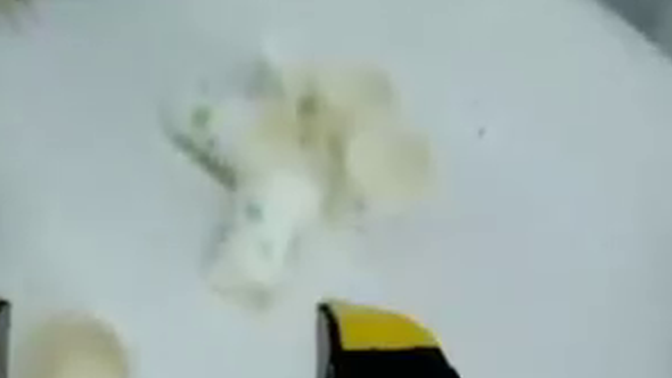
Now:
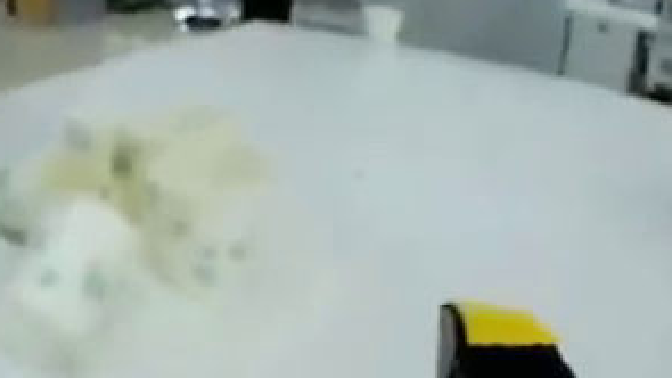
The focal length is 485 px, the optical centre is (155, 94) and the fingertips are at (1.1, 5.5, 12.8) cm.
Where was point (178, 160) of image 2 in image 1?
[367, 145]
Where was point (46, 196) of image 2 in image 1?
[254, 151]
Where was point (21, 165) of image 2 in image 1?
[225, 109]
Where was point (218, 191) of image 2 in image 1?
[397, 181]
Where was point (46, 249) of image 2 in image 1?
[263, 221]
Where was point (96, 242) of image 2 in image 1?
[296, 208]
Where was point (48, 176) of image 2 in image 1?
[255, 131]
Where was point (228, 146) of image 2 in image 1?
[407, 136]
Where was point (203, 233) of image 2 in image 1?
[377, 211]
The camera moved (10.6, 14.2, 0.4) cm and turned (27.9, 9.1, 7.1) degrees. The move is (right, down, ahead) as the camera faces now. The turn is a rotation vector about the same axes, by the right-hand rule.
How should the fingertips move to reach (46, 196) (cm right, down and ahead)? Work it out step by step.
Match in image 1: (254, 151)
Lens distortion: small
With the camera's turn undone = (254, 151) rotated by (-27.9, -9.1, -7.1) degrees = (210, 412)
Disparity in y = 412 − 196 = 216 px
Pixels from centre = 412 − 94 = 318 px
Depth = (focal length × move down − pixels from centre × move ahead) ÷ disparity = (485 × 14.2 − 318 × 0.4) ÷ 216 = (6887 − 127.2) ÷ 216 = 6759.8 ÷ 216 = 31.3 cm
Right of the camera ≈ -7.3 cm
Down from the camera ≈ 6.8 cm
From the fingertips = (right, down, depth) − fingertips = (-7.3, 6.8, 31.3) − (1.1, 5.5, 12.8) = (-8.4, 1.3, 18.5) cm
Would closing now pinch that exact spot? no
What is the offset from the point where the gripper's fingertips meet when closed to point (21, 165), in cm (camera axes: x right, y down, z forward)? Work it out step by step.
Match in image 1: (225, 109)
Lens distortion: small
With the camera's turn undone = (225, 109) rotated by (-27.9, -9.1, -7.1) degrees = (168, 363)
Disparity in y = 363 − 165 = 198 px
Pixels from centre = 363 − 94 = 269 px
Depth = (focal length × move down − pixels from centre × move ahead) ÷ disparity = (485 × 14.2 − 269 × 0.4) ÷ 198 = (6887 − 107.6) ÷ 198 = 6779.4 ÷ 198 = 34.2 cm
Right of the camera ≈ -9.8 cm
Down from the camera ≈ 5.2 cm
From the fingertips = (right, down, depth) − fingertips = (-9.8, 5.2, 34.2) − (1.1, 5.5, 12.8) = (-10.9, -0.3, 21.4) cm
Would closing now pinch that exact spot? no
